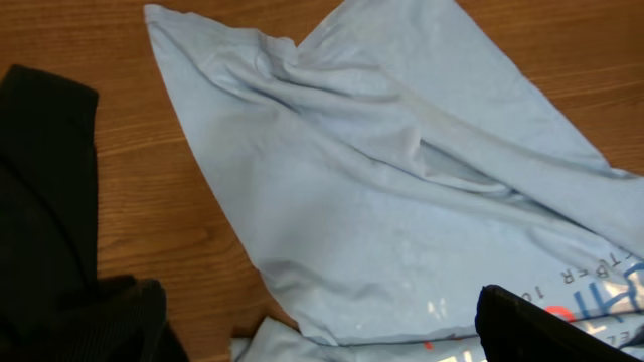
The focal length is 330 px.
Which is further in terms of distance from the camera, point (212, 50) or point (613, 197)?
point (613, 197)

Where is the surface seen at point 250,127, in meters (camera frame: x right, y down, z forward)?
(-0.073, -0.054, 0.325)

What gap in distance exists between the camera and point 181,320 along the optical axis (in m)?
0.31

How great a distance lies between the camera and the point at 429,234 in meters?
0.34

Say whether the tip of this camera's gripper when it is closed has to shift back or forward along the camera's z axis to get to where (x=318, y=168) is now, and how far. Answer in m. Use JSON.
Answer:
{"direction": "forward", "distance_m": 0.234}

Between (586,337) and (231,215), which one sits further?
(231,215)

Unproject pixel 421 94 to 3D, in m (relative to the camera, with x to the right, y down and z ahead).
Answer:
(0.102, -0.092, 0.342)

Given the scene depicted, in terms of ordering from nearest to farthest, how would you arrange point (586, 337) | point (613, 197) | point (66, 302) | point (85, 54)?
point (586, 337)
point (66, 302)
point (85, 54)
point (613, 197)

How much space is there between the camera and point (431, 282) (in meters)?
0.34

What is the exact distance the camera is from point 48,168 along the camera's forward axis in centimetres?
29.7

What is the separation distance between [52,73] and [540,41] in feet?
1.65

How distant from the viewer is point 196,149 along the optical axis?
1.049 feet

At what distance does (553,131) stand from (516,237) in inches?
4.88

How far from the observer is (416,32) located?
0.34 m

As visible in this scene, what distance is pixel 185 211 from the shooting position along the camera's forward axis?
31.6cm

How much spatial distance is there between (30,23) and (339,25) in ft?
0.98

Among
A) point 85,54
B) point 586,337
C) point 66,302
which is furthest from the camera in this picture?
point 85,54

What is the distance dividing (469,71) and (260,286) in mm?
311

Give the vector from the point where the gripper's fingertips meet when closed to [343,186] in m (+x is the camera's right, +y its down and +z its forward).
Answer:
(0.021, -0.029, 0.236)

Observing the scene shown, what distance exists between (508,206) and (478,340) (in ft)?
0.47

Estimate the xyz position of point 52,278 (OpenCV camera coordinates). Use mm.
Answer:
(-245, 87, 292)

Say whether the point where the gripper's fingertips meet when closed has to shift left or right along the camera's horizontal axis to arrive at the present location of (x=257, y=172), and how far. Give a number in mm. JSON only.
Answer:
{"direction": "left", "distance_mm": 65}

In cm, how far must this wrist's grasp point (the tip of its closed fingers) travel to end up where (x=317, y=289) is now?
24.1

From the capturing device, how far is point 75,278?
296 millimetres

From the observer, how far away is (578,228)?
1.157 ft

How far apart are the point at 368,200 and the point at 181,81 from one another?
22.0 cm

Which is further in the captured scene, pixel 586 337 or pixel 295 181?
pixel 295 181
